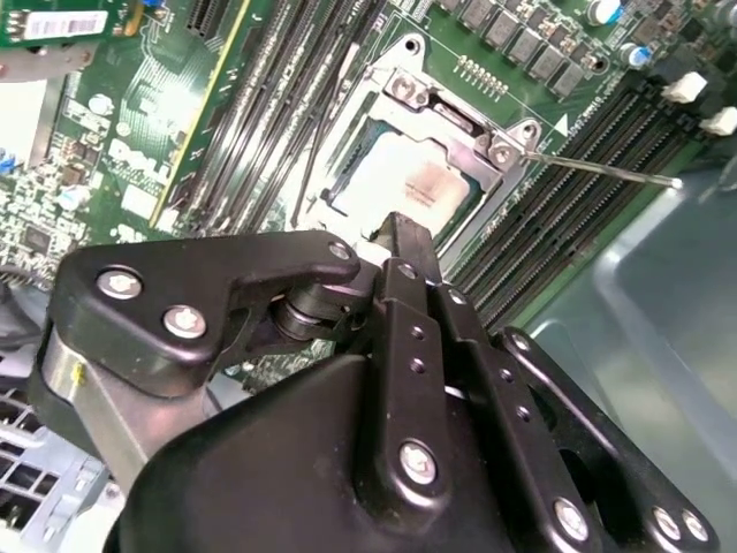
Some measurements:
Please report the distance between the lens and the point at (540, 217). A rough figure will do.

approx. 20 centimetres

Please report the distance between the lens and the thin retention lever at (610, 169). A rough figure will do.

approx. 14 centimetres

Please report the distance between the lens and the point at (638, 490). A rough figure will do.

approx. 9 centimetres

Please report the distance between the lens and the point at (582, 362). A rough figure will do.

approx. 19 centimetres

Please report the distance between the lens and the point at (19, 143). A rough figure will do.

approx. 18 centimetres

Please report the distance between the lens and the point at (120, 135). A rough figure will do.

approx. 19 centimetres

